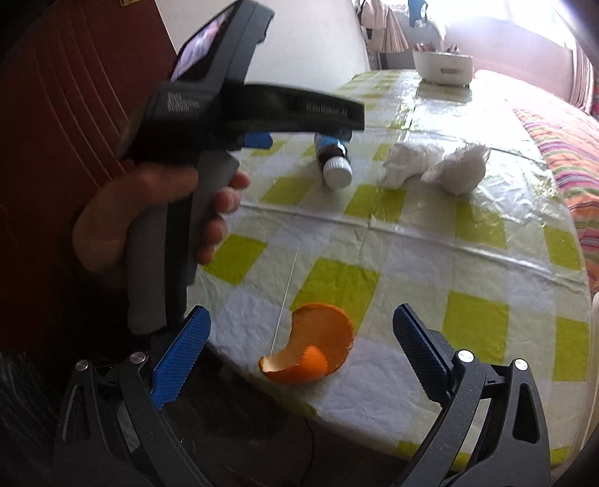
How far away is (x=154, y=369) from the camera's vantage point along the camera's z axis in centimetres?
6.4

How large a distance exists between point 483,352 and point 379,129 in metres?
0.371

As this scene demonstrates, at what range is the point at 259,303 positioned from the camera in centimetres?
19.3

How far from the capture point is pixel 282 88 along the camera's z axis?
3.88 inches

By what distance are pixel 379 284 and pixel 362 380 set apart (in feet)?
0.249

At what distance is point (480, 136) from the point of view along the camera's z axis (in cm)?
27.2

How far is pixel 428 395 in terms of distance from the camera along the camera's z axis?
2.57 inches

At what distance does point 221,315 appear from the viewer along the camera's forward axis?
0.194 metres

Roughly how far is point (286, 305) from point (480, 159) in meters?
0.234

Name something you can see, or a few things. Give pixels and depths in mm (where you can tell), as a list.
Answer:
- bottle (335, 161): 242 mm
- orange peel (311, 347)

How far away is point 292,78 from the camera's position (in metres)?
0.725

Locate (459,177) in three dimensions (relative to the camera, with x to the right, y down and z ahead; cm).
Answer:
(16.0, -6.8, 18.2)

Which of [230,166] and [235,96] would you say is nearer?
[235,96]

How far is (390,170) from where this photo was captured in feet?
0.752

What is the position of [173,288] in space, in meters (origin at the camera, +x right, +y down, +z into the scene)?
(-0.074, 0.025, 0.118)

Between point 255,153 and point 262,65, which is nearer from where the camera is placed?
point 255,153

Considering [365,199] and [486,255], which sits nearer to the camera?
[486,255]

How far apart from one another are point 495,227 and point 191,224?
26.1 centimetres
